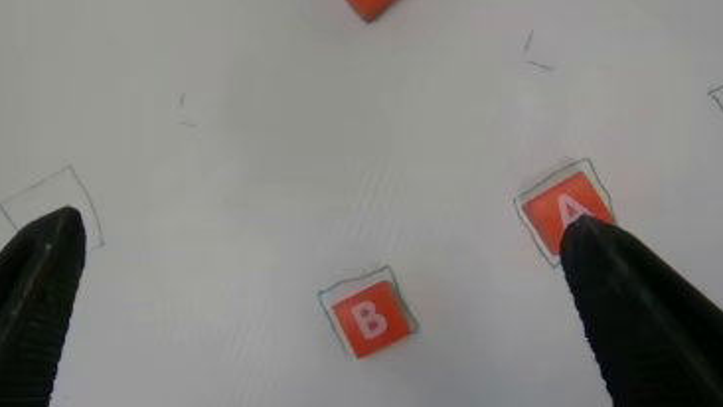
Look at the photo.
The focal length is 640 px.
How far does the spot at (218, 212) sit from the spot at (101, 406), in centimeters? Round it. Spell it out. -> twelve centimetres
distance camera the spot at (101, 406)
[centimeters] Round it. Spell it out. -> thirty-two centimetres
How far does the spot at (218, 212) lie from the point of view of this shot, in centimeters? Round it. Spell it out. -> thirty-four centimetres
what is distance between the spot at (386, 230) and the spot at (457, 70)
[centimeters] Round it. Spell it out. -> nine centimetres
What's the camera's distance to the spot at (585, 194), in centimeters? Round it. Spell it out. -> thirty-three centimetres
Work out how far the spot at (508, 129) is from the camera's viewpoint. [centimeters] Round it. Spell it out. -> thirty-four centimetres
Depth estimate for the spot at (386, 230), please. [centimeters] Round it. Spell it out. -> thirty-four centimetres
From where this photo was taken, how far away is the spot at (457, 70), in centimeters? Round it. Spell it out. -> thirty-five centimetres
